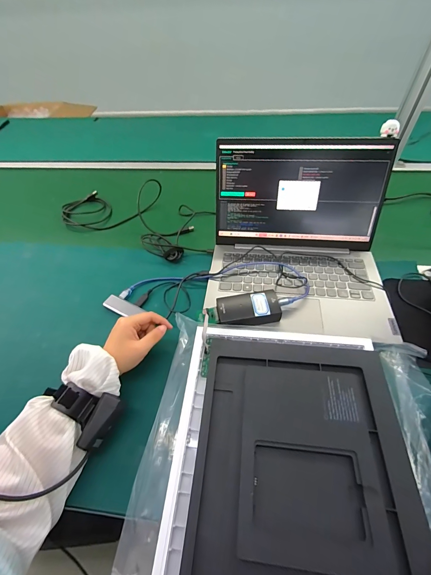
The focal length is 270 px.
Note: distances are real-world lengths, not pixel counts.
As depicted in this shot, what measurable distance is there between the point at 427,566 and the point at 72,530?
112.1 cm

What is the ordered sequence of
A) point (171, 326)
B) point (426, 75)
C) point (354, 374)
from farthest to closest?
point (426, 75)
point (171, 326)
point (354, 374)

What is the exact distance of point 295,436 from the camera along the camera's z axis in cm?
33.9

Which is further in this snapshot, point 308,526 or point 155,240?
point 155,240

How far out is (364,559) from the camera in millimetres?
265

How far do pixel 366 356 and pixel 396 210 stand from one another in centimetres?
50.6

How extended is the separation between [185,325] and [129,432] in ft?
0.572

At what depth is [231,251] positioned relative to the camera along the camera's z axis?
585mm

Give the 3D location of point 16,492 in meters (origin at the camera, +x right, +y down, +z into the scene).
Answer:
(-0.218, 0.226, 0.298)

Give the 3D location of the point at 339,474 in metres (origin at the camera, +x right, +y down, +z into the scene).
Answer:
(0.143, 0.216, 0.313)

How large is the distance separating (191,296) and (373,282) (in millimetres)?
344

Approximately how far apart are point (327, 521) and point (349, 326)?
264 millimetres

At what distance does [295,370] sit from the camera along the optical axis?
387 millimetres

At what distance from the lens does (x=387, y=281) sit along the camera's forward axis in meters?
0.522

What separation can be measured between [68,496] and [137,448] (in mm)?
93

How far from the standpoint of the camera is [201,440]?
1.115 feet

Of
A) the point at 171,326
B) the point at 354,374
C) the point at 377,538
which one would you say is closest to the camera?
the point at 377,538

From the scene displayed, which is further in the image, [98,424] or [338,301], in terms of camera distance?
[338,301]

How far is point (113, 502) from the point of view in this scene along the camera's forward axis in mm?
337

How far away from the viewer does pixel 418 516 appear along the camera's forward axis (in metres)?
0.278

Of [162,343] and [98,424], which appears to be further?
[162,343]

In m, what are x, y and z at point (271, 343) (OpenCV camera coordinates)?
(0.089, 0.089, 0.431)

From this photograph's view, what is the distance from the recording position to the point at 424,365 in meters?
0.426
